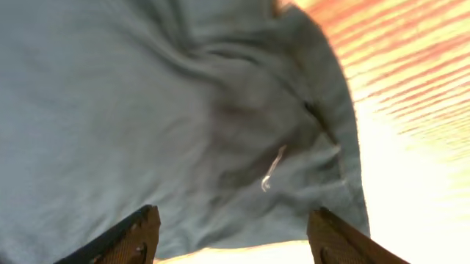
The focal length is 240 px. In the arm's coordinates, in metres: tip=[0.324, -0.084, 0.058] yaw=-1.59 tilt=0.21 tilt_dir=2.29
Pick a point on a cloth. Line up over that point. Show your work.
Cloth: at (162, 91)
Where the gripper would land: (250, 130)
Error right in the image: about -0.054 m
Error up in the image: about 0.023 m
Image right, in the arm's axes = (cos(yaw), sin(yaw)) = (cos(-1.59), sin(-1.59)) = (-0.019, -1.000)
Image up, in the arm's axes = (-sin(yaw), cos(yaw)) = (1.000, -0.019)
Move = error right * image right + error up * image up = -0.054 * (-0.019, -1.000) + 0.023 * (1.000, -0.019) = (0.024, 0.054) m
Target = tip + move = (0.324, -0.084) + (0.024, 0.054) = (0.348, -0.030) m
Distance to move = sqrt(0.024^2 + 0.054^2) = 0.059 m
Lined up before the move (within 0.02 m)? 0.059 >= 0.02, so no
